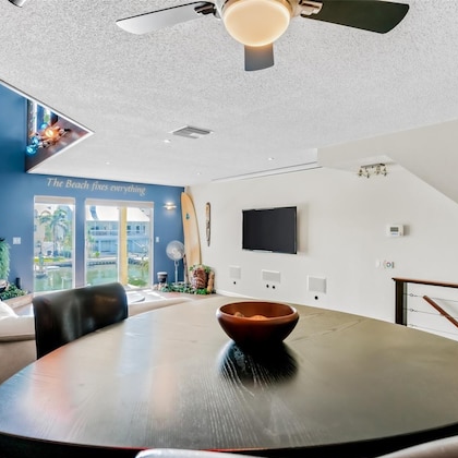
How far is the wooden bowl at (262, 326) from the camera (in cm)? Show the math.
Edges: (216, 319), (299, 319)
True span ≈ 28.0 cm
Apparent span = 299 - 216 = 83 px
Focal length ≈ 330 px
Depth = focal length * true span / apparent span = 330 * 28.0 / 83 = 111.3 cm
